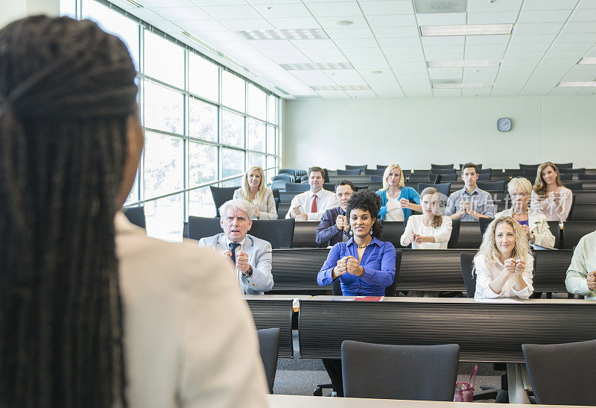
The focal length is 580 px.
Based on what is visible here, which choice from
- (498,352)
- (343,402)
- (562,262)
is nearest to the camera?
(343,402)

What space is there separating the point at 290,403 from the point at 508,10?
23.7 ft

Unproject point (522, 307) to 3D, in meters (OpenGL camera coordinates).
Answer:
(1.05, -0.48, -2.68)

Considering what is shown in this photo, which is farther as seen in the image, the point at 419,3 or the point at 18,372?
the point at 419,3

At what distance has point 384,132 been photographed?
16.4 m

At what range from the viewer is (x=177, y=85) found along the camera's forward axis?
31.0 ft

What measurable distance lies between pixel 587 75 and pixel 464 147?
4.20 metres

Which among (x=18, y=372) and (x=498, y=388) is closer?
(x=18, y=372)

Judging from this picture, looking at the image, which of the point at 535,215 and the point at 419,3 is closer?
the point at 535,215

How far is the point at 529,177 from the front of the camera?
431 inches

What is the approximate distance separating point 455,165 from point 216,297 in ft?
53.1

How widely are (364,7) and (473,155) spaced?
9472 mm

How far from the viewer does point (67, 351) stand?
0.51 metres

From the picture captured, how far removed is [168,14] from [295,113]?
880cm

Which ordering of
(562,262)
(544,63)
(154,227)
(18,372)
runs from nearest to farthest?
(18,372)
(562,262)
(154,227)
(544,63)

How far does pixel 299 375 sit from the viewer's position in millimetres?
4051

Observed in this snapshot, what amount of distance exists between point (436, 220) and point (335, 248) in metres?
1.46

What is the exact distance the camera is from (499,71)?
39.3ft

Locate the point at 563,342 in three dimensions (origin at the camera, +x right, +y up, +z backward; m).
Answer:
(1.23, -0.64, -2.66)

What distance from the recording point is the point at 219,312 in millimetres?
544

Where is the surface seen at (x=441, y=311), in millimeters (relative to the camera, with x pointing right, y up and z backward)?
(671, -502, -2691)

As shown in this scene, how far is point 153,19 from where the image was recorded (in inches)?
324

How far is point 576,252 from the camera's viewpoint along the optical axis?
3654 mm
